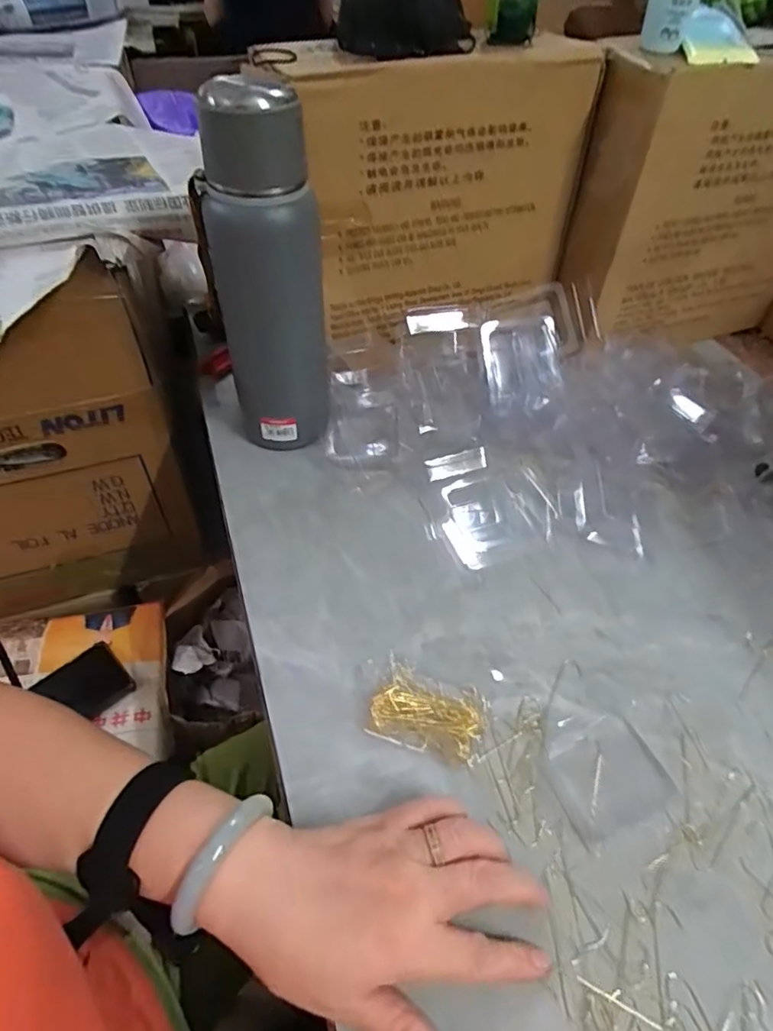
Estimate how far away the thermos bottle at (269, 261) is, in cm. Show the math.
Opposite edges: (233, 74), (292, 449)
Actual span ≈ 30.1 cm
Span in the image = sqrt((292 - 233)^2 + (449 - 74)^2) = 380 px
Focal length ≈ 580 px
Distance = focal length * actual span / span in the image = 580 * 30.1 / 380 = 45.9 cm
